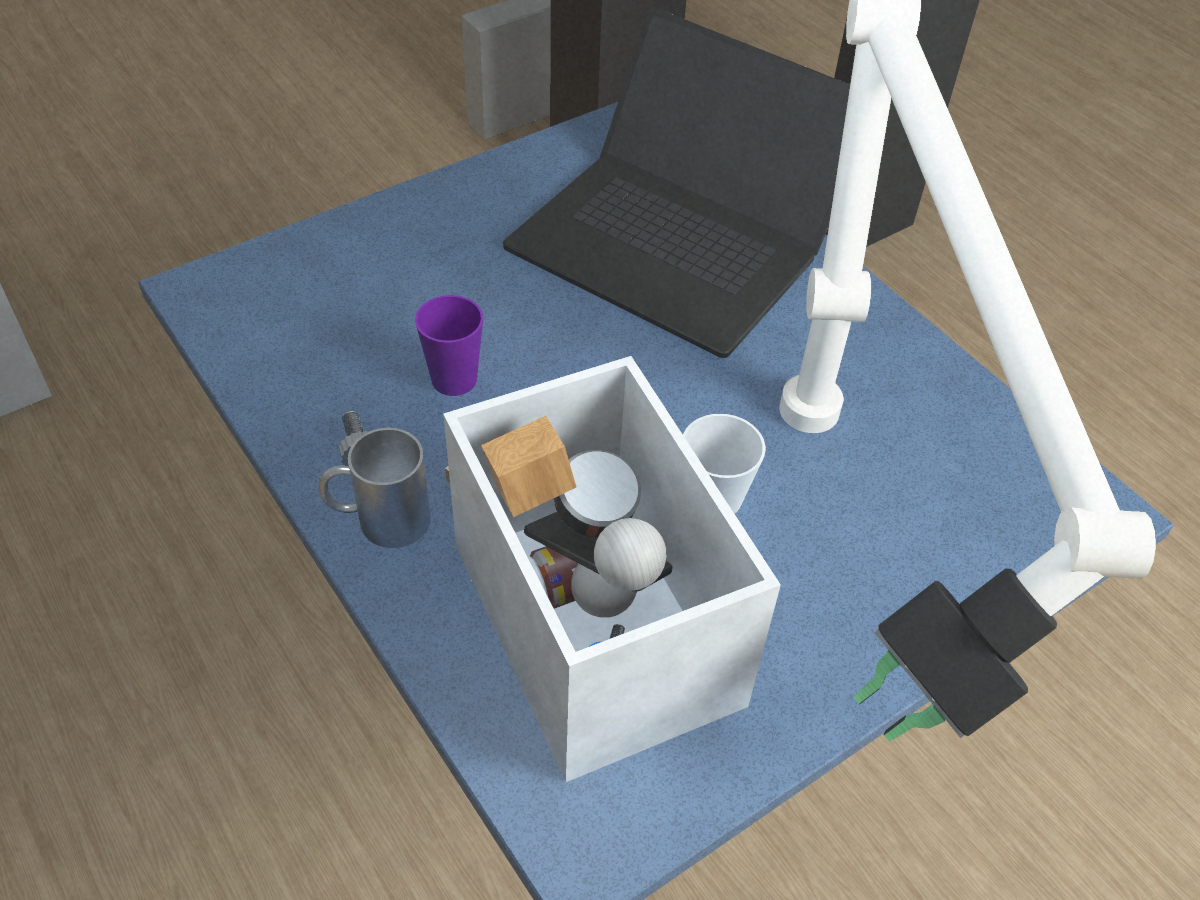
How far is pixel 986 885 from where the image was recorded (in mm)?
1866

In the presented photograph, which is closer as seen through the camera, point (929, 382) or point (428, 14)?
point (929, 382)

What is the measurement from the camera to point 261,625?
2117 millimetres

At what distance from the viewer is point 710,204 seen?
1708 mm

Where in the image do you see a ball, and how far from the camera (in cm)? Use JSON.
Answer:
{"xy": [630, 554], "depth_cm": 109.8}

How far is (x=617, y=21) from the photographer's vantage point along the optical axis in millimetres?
2417

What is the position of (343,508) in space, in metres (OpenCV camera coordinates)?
(-0.280, 0.064, 1.325)

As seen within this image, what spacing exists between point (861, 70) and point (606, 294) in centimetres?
49.3

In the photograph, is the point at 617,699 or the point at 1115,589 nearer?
the point at 617,699

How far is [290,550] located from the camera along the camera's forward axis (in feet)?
7.286

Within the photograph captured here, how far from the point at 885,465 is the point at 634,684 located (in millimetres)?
508

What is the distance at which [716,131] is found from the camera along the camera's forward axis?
1.682m

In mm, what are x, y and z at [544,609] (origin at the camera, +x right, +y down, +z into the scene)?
(-47, 135, 1029)

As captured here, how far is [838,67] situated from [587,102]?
53.1cm

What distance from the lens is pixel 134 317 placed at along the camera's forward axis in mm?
2592

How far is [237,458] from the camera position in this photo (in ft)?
7.725

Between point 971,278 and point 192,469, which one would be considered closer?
point 971,278

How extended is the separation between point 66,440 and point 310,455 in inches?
46.82
